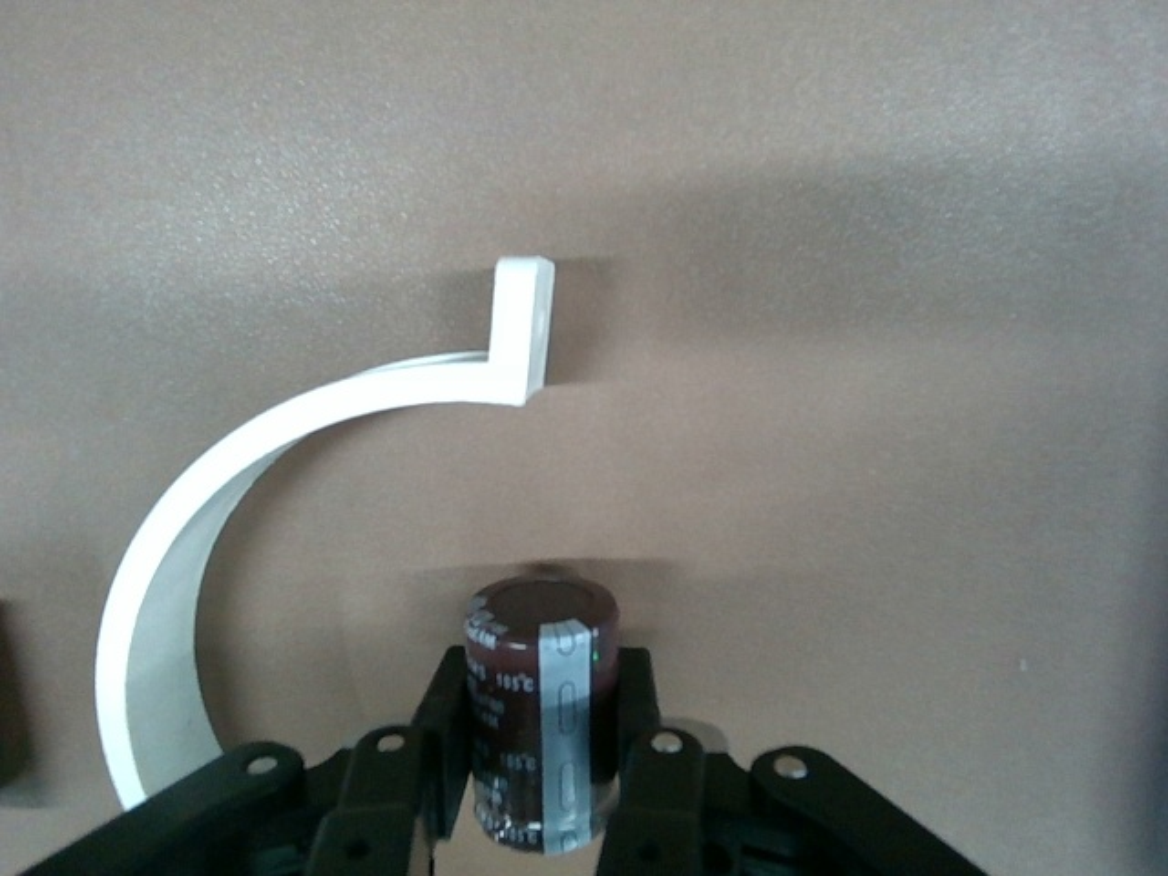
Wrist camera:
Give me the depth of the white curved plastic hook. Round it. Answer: about 15 cm
